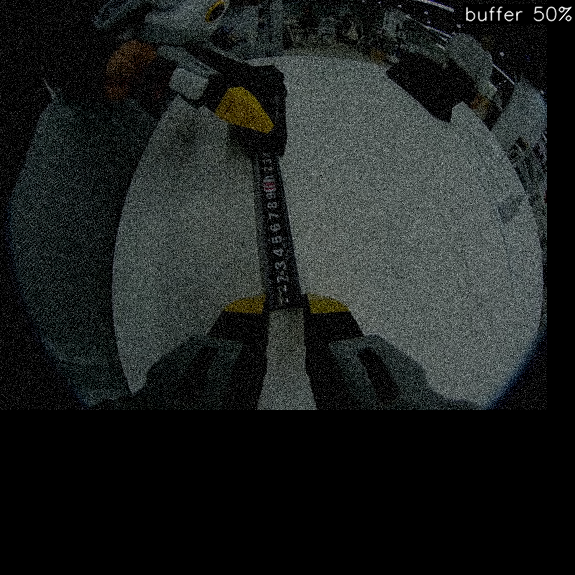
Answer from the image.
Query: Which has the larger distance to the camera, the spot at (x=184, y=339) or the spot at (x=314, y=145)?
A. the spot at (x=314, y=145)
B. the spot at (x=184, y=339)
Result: A
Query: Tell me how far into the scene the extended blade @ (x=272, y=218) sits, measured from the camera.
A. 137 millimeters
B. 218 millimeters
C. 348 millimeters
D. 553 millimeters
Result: A
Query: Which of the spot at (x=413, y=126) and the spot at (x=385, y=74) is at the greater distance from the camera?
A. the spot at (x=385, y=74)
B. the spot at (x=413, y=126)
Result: A
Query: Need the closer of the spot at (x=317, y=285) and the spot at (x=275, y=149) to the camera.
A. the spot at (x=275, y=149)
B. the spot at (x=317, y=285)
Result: B
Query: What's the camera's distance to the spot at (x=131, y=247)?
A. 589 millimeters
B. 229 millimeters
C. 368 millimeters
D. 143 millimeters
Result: D
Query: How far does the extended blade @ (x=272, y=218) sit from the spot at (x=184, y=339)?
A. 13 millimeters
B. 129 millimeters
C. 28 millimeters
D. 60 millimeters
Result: B
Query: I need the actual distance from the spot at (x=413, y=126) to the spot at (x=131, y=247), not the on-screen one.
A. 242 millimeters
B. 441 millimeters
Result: B
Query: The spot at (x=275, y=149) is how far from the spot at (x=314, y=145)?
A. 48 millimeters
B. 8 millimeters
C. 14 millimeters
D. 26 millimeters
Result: A
